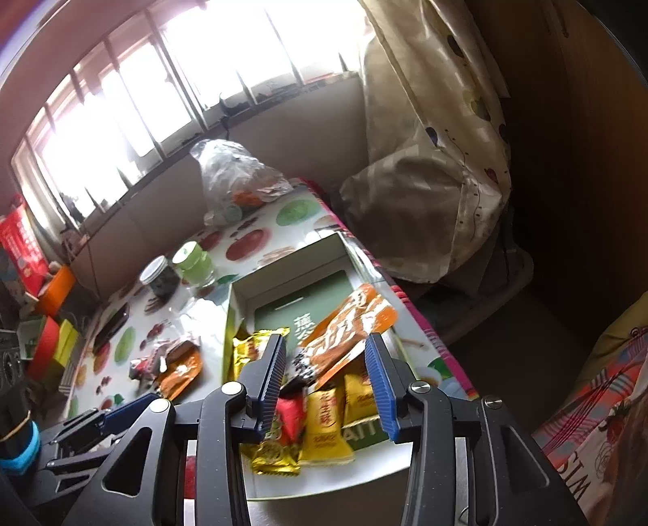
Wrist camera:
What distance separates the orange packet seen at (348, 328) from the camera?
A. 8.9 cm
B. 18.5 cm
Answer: B.
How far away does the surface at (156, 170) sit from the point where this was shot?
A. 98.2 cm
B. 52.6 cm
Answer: B.
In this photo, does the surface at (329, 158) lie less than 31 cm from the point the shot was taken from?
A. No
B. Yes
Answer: A.
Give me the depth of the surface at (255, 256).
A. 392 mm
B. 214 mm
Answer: A.
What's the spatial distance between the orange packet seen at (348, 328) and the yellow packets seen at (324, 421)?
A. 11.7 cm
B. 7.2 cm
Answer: B.
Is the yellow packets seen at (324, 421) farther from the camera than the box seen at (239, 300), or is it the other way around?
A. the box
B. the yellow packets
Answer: A.
